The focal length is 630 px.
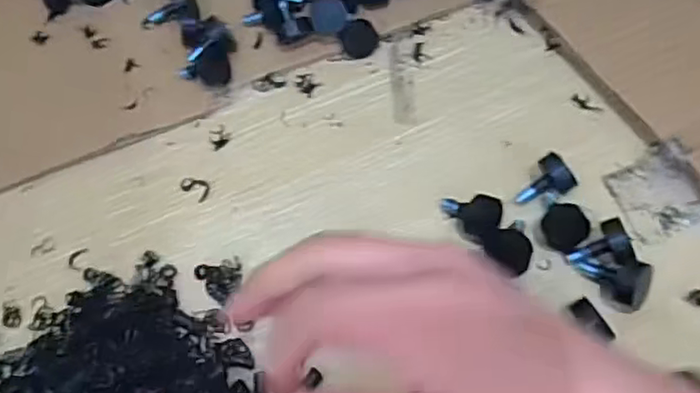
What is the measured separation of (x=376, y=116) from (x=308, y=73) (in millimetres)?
61

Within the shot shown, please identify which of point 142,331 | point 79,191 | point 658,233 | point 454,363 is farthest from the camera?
point 79,191

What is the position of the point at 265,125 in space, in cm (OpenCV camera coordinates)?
(-5.5, -4.6, 40.8)

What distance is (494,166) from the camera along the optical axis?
1.251ft

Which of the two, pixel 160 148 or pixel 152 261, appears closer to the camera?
pixel 152 261

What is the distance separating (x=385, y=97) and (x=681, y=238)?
0.194 m

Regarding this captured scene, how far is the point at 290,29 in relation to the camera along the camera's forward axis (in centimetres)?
41.5

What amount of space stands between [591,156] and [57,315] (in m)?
0.319

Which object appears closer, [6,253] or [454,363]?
[454,363]

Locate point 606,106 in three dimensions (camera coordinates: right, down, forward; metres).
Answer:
(0.162, -0.057, 0.397)

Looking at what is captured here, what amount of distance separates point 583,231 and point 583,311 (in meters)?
0.050

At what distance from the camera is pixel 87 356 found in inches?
12.06

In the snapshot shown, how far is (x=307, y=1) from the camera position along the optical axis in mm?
449

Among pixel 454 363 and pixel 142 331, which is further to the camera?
pixel 142 331

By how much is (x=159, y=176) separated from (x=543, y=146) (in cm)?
23.7

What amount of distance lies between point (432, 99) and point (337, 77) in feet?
0.215

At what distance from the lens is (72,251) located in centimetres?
36.6

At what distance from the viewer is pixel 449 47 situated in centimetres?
43.5

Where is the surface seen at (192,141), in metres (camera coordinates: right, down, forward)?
(-0.100, -0.035, 0.402)

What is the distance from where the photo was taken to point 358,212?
0.368m

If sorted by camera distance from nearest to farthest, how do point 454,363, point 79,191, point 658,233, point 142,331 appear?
point 454,363
point 142,331
point 658,233
point 79,191

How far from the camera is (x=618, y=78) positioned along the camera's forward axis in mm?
391

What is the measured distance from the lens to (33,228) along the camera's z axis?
380 millimetres
